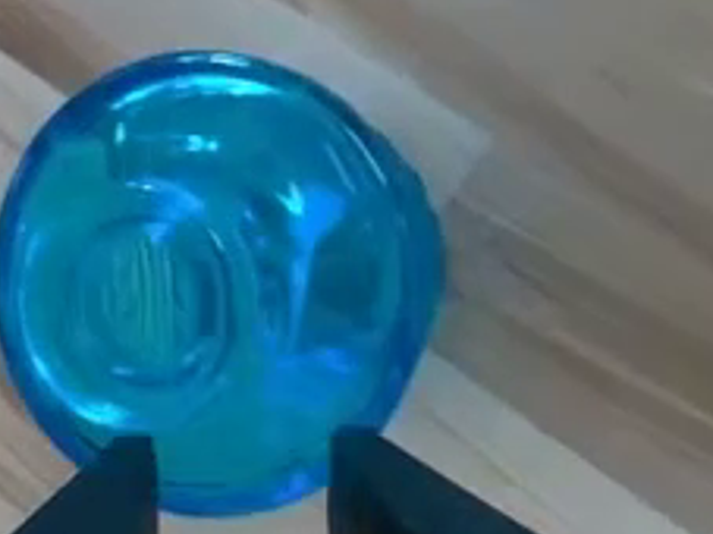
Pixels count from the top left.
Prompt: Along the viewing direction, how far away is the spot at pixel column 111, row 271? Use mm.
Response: Approx. 140 millimeters.

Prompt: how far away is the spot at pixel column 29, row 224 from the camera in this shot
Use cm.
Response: Approx. 14.6 centimeters.

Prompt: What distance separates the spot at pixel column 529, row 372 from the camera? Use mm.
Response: Approx. 218 millimeters.

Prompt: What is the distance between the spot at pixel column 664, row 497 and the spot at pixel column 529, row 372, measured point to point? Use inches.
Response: Approx. 1.4 inches.

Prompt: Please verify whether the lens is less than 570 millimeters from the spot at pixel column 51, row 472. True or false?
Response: True.

